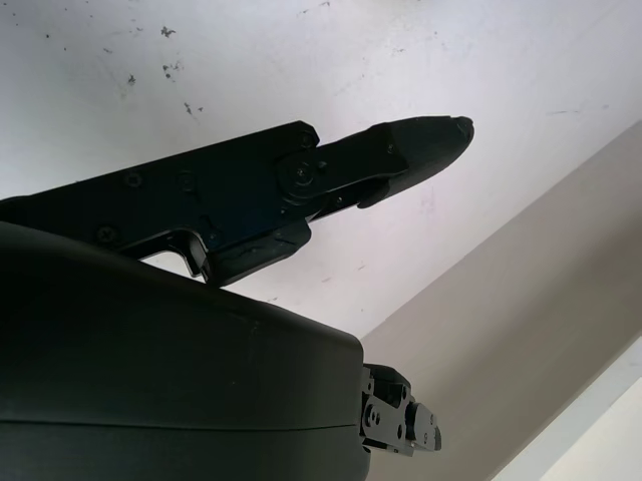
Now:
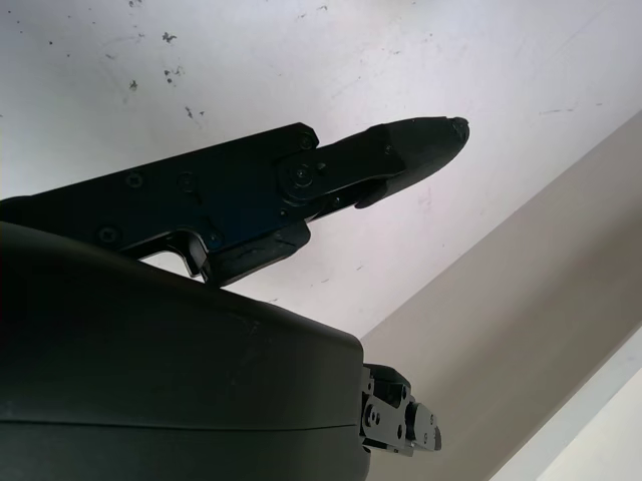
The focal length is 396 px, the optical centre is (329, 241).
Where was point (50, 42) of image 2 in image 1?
[47, 35]
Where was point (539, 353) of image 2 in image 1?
[541, 356]
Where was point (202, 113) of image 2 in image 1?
[200, 109]
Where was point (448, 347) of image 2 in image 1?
[450, 348]
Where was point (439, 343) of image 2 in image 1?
[441, 344]
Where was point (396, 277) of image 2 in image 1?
[398, 277]
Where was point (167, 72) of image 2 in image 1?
[165, 67]
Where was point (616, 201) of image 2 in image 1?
[622, 204]
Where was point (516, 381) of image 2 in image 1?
[517, 384]
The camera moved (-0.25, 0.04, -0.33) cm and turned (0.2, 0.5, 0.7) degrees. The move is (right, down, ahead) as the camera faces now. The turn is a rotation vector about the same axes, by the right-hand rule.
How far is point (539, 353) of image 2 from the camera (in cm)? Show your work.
Match in image 1: (541, 356)
Lens distortion: small
Without the rotation = (541, 356) rotated by (-0.2, -0.5, -0.7) degrees = (538, 354)
Parallax in x = 538 - 539 = -1 px, too small to triangulate
Estimated depth ≈ 64.8 cm
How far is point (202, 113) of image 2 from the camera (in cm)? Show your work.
Match in image 1: (200, 109)
Lens distortion: small
Without the rotation = (200, 109) rotated by (-0.2, -0.5, -0.7) degrees = (195, 112)
Parallax in x = 195 - 202 = -7 px, too small to triangulate
Estimated depth ≈ 23.8 cm
